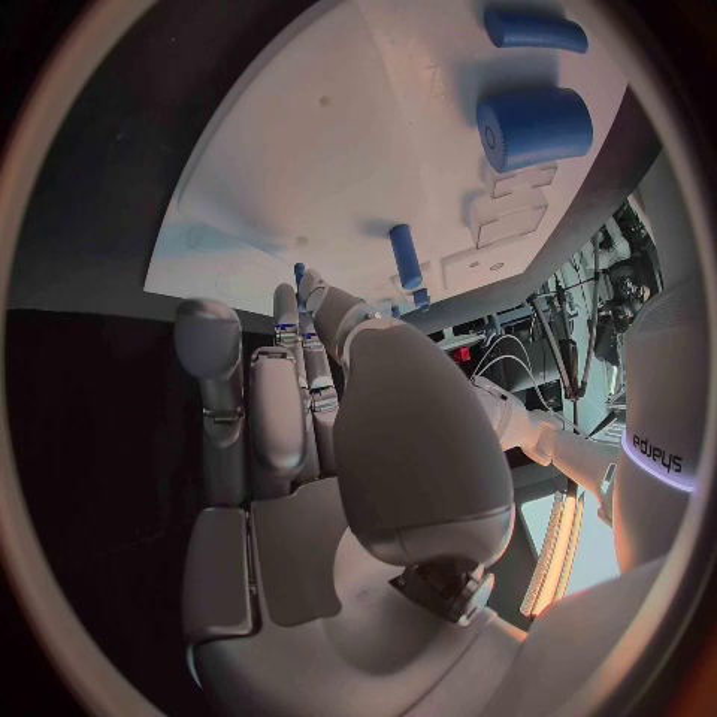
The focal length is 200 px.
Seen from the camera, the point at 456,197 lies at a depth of 5 inches.
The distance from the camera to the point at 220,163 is 3 inches.
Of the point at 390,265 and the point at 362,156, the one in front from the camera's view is the point at 362,156.
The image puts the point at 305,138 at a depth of 3 inches.
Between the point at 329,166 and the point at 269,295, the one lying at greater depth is the point at 269,295.
